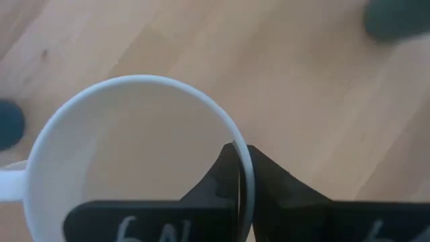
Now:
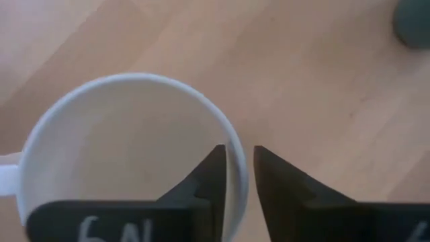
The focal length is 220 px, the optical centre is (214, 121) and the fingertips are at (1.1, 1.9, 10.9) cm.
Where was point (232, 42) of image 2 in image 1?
[238, 51]
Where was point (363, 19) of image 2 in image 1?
[339, 24]
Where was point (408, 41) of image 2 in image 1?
[378, 38]
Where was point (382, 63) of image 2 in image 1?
[358, 58]
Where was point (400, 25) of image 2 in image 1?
[370, 25]
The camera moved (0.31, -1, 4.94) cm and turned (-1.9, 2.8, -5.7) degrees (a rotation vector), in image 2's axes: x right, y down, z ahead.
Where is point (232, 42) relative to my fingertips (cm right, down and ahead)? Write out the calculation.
Same point in image 1: (238, 51)
Lens distortion: small
Without the rotation = (238, 51) rotated by (1.9, -2.8, 5.7) degrees = (235, 45)
Shift in x = 235 - 232 = 3 px, too small to triangulate
Estimated depth ≈ 17.5 cm
Right of the camera = (x - centre x) · depth / focal length = (232 - 214) · 17.5 / 220 = 1.4 cm
Down from the camera = (y - centre y) · depth / focal length = (42 - 121) · 17.5 / 220 = -6.3 cm
From the fingertips = (right, down, depth) - fingertips = (1.4, -6.3, 17.5) - (1.1, 1.9, 10.9) = (0.3, -8.2, 6.6) cm
Between the fingers? no
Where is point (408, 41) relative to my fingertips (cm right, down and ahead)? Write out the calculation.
Same point in image 1: (378, 38)
Lens distortion: small
Without the rotation = (378, 38) rotated by (1.9, -2.8, 5.7) degrees = (371, 49)
Shift in x = 371 - 408 = -37 px
Pixels from centre = 371 - 214 = 157 px
Depth = (focal length · move right - pixels from centre · move ahead) / shift = (220 · 0.31 - 157 · 4.94) / (-37) = (68.2 - 775.58) / (-37) = -707.38 / (-37) = 19.1 cm
Right of the camera ≈ 17.1 cm
Down from the camera ≈ -7.1 cm
From the fingertips = (right, down, depth) - fingertips = (17.1, -7.1, 19.1) - (1.1, 1.9, 10.9) = (16.0, -9.0, 8.2) cm
Between the fingers? no
